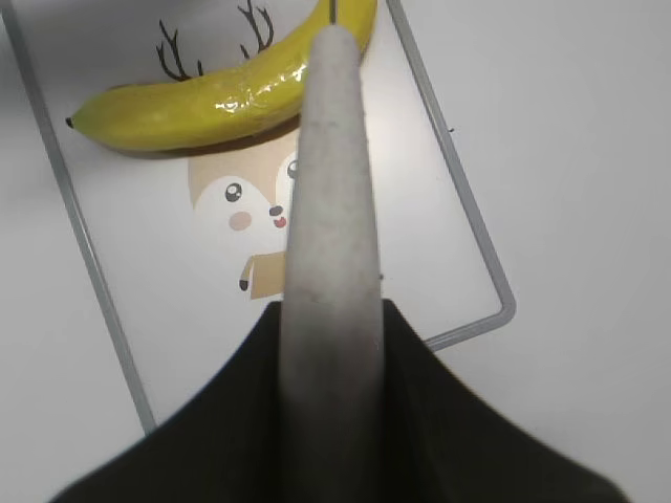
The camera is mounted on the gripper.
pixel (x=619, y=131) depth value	298 millimetres
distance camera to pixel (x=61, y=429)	307 millimetres
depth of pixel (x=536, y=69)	301 millimetres
